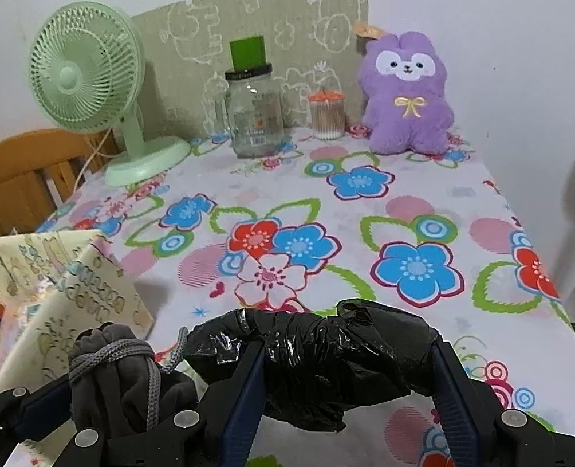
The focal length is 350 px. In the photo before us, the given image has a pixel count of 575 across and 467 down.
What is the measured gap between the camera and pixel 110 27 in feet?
1.287

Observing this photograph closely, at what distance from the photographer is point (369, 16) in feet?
1.694

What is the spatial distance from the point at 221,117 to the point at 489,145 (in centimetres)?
53.6

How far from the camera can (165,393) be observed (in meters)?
0.125

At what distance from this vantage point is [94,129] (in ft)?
1.656

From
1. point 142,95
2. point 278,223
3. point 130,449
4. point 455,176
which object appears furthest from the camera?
point 142,95

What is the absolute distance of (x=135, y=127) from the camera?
1.914ft

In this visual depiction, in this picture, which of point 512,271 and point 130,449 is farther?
point 512,271

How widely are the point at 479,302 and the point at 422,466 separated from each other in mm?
145

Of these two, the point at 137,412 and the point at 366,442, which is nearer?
the point at 137,412

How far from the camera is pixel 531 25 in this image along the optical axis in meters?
0.443

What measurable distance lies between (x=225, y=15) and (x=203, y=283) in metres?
0.504

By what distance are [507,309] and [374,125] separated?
0.350 m

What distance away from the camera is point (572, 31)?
1.371 feet

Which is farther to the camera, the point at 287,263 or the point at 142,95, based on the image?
the point at 142,95

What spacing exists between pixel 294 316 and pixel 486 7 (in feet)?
2.088

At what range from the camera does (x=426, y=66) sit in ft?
1.542

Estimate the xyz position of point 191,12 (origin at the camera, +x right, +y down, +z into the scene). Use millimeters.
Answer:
(-198, -416, 557)

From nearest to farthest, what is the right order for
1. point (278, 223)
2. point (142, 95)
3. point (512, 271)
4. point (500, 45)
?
point (512, 271)
point (278, 223)
point (500, 45)
point (142, 95)

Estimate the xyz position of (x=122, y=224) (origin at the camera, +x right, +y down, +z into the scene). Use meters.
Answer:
(-0.230, -0.015, 0.452)

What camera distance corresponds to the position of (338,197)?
0.412 metres

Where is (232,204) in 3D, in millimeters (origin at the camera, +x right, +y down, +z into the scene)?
(-69, -37, 438)

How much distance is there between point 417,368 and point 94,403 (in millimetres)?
119
